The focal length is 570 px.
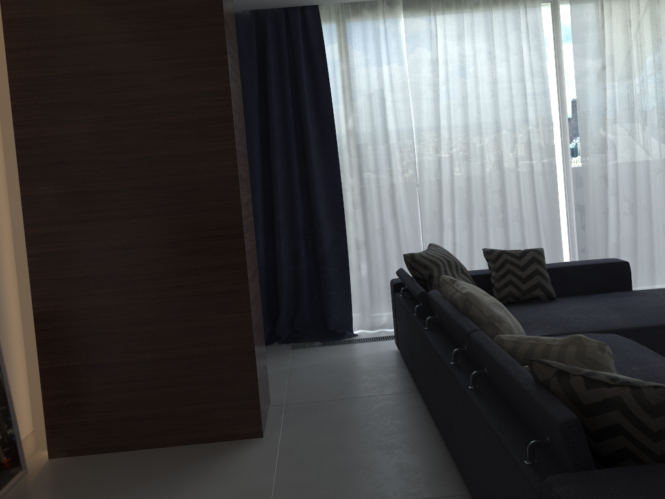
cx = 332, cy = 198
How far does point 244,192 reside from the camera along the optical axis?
2.93 metres

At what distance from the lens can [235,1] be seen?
4094 mm

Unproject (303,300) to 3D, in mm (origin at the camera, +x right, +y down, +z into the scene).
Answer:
(-224, 790, 4437)

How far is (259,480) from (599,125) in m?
3.61

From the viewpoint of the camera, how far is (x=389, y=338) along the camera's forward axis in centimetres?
432

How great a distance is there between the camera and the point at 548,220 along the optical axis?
4.56 meters

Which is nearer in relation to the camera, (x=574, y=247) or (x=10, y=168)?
(x=10, y=168)

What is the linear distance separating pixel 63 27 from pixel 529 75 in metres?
3.34

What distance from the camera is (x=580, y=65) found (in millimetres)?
4465

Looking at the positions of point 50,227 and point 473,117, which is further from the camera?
point 473,117

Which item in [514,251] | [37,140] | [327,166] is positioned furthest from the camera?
[327,166]

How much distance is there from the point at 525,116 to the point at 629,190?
39.7 inches

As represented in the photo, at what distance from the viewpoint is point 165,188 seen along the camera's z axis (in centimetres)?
276

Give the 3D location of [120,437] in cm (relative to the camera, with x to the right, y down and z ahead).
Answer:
(-103, 116, 279)

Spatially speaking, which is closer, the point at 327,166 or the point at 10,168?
the point at 10,168

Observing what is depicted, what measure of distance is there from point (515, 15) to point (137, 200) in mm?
3241

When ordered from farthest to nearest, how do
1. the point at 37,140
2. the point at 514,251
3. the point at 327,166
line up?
the point at 327,166 > the point at 514,251 > the point at 37,140

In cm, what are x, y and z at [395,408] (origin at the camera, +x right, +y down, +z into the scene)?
(33, 111, 302)

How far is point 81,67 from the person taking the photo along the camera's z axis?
2.73 m

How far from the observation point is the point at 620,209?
4.55m

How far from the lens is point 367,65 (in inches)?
175

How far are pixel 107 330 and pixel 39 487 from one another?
71cm

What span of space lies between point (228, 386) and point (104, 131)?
1.37 m
